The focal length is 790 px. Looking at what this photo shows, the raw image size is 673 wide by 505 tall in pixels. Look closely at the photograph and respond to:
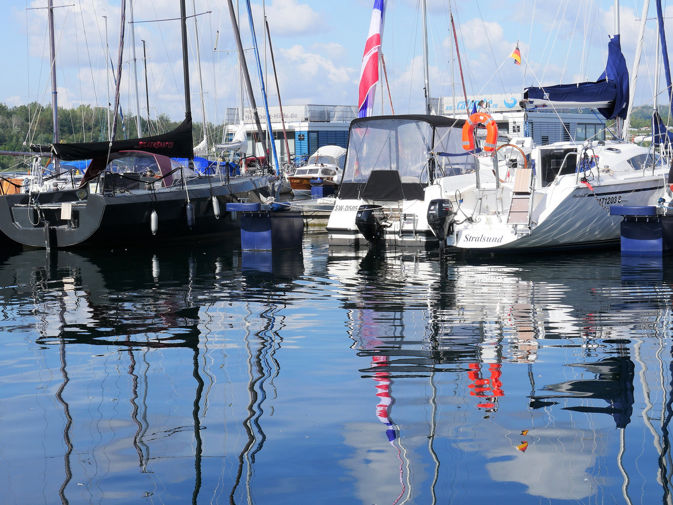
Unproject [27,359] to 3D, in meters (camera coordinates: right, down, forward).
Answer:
(-2.87, 1.00, 7.26)

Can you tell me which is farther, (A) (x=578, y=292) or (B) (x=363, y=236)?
(B) (x=363, y=236)

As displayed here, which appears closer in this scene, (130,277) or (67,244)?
(130,277)

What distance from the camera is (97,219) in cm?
1627

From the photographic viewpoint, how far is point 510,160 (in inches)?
606

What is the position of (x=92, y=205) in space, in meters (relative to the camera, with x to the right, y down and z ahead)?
(-5.07, -0.98, 16.22)

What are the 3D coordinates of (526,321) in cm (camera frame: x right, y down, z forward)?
(206, 75, 855)

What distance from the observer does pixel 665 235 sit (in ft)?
47.1

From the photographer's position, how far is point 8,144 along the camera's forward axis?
7685 cm

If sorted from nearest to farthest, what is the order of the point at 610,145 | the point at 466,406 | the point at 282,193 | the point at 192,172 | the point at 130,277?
1. the point at 466,406
2. the point at 130,277
3. the point at 610,145
4. the point at 192,172
5. the point at 282,193

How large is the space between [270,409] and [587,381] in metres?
2.47

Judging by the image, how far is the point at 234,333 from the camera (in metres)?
8.26

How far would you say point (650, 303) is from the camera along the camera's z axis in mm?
9529

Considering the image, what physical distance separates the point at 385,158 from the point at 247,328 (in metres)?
8.65

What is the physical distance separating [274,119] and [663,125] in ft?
114

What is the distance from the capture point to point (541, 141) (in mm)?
20445

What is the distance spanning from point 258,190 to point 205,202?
96.8 inches

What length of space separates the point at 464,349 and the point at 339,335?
1.42 m

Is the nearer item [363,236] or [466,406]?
[466,406]

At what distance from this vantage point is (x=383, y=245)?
16834 millimetres

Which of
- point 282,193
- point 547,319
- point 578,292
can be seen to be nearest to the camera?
point 547,319

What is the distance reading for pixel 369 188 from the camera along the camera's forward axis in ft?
53.3

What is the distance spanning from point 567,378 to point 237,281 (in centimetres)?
721
